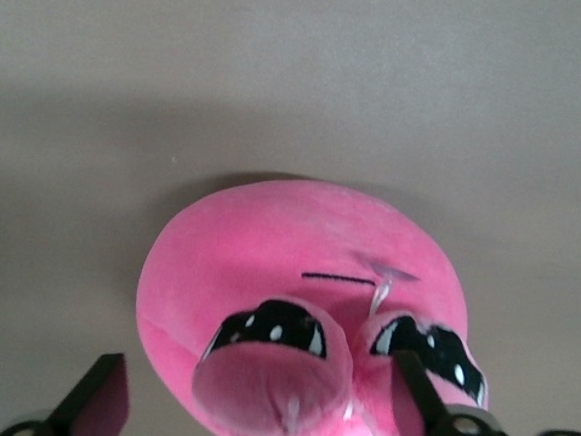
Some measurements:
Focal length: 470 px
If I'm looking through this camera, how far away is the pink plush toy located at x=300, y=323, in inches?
It's 7.0 inches away.
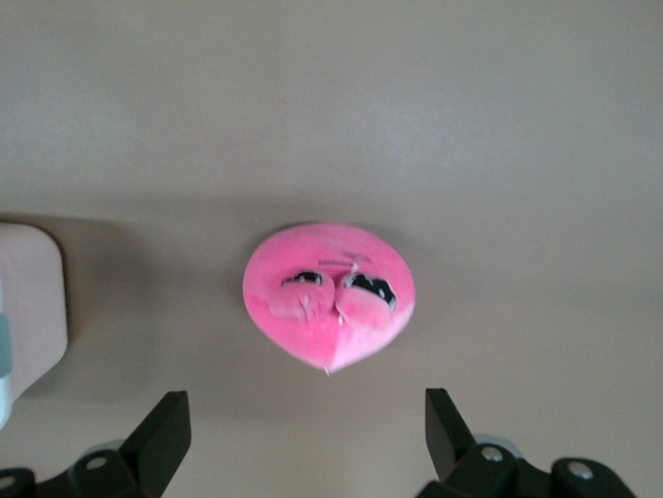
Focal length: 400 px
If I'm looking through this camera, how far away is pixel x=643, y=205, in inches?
It's 19.2 inches away.
